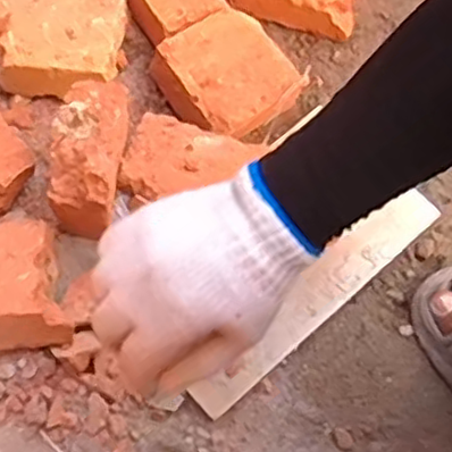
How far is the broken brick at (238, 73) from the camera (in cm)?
71.7
